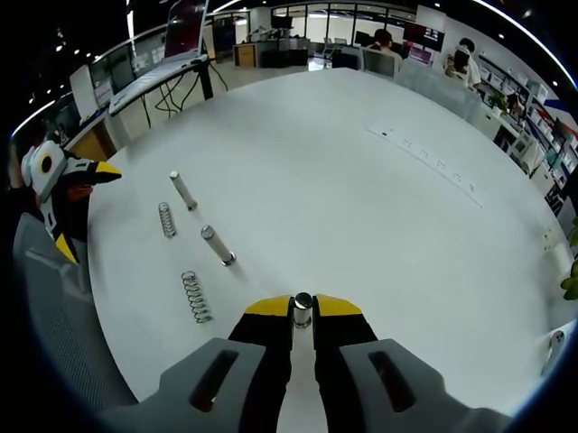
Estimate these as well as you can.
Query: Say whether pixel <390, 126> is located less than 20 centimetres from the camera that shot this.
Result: No
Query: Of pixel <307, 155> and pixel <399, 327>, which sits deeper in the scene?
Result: Pixel <307, 155>
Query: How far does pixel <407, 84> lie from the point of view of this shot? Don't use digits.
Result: Seventy-two centimetres
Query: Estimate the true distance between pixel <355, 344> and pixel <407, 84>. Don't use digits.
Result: One hundred fifteen centimetres
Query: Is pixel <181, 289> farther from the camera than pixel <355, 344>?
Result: Yes
